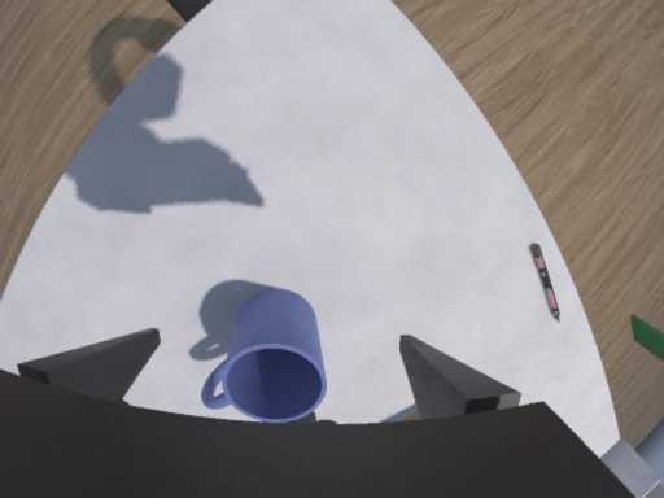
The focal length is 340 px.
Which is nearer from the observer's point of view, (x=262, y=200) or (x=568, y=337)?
(x=262, y=200)

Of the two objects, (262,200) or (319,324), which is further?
(319,324)

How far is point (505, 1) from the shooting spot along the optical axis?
3.239ft

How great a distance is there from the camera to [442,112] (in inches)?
9.11

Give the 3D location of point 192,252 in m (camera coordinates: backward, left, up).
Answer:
(-0.241, 0.105, -0.002)

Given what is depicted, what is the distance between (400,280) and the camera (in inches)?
10.55

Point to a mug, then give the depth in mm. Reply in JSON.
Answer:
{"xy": [271, 370], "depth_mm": 254}

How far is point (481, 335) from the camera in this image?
297 mm

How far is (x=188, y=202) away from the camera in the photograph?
9.05 inches

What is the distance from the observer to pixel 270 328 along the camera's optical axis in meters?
0.20

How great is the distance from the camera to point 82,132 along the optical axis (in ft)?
3.17

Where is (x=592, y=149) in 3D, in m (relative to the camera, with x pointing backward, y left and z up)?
(-1.217, -1.219, 0.465)

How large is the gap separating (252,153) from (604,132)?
1.76 metres

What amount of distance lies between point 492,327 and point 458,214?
122 millimetres

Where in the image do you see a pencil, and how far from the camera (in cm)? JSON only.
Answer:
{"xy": [546, 280], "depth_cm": 27.9}

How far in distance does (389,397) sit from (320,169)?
222mm

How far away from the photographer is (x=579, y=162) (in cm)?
122.9

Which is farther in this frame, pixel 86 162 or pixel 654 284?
pixel 654 284

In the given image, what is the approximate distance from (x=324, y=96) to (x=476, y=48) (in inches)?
46.63
